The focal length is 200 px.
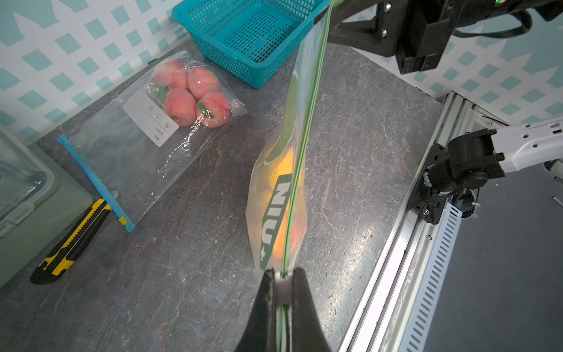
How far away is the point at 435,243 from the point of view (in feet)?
1.386

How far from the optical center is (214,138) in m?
0.457

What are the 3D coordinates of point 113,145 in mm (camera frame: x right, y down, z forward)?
(-366, -50, 422)

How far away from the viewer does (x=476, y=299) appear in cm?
39.0

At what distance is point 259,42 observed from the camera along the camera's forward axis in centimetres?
59.1

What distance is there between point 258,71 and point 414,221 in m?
0.469

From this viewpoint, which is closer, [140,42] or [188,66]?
[188,66]

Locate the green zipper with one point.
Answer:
[301,158]

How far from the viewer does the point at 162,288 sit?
341mm

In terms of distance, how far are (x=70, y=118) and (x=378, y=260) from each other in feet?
2.379

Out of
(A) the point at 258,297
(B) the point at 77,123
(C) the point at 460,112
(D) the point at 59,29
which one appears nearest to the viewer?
(A) the point at 258,297

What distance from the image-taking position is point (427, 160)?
491 millimetres

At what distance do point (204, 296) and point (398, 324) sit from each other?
354 mm

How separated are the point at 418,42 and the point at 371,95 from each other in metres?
0.433

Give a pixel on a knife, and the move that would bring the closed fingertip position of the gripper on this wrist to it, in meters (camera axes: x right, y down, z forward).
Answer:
[73,240], offset (-0.365, 0.064, 0.246)

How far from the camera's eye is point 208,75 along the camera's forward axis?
44.4 centimetres

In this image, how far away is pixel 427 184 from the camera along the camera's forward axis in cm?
46.0

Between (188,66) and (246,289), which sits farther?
(188,66)

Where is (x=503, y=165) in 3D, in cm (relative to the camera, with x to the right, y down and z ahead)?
(37.3, -0.7, 33.3)
